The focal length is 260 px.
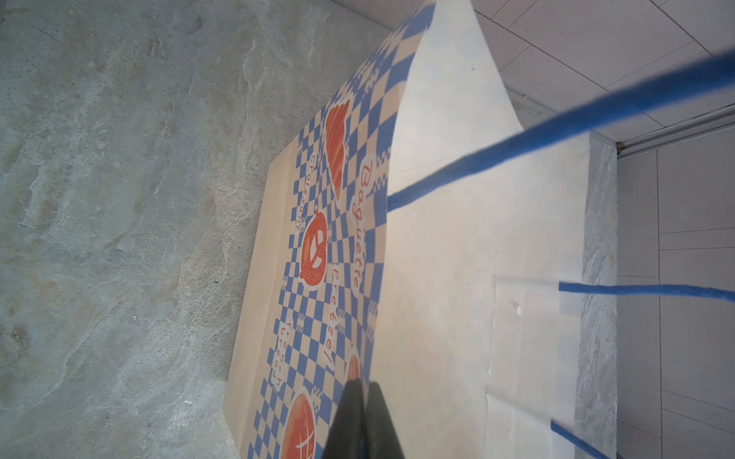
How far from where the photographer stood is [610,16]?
16.83 inches

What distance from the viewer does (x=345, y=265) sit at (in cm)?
11.8

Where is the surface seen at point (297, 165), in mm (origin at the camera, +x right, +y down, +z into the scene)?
(-59, -50, 219)

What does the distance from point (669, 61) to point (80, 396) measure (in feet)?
3.138

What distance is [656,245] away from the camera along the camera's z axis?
64.3 centimetres

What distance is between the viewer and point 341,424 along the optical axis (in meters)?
0.066

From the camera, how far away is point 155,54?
31.4 centimetres

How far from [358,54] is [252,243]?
31.5 centimetres

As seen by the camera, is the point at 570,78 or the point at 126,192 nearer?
the point at 126,192

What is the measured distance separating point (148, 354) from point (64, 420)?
87 millimetres

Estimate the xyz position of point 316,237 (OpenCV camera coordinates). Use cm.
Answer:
(-3.2, 0.5, 16.0)

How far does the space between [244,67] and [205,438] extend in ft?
1.444

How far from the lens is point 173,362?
0.296 m

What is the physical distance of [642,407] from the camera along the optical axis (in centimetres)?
60.1

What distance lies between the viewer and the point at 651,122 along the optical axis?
60.5cm

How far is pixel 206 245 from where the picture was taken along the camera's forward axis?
31.9 cm

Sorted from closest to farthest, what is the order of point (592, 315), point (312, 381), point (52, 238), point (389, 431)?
point (389, 431), point (312, 381), point (52, 238), point (592, 315)

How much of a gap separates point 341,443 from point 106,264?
0.358 m

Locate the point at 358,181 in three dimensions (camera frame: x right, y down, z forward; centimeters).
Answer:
(-0.4, -2.0, 11.8)

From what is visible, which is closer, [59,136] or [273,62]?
[59,136]

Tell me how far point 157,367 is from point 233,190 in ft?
0.691

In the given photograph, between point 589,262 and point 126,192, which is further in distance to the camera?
point 589,262

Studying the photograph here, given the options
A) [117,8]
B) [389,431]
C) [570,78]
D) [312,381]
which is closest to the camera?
[389,431]
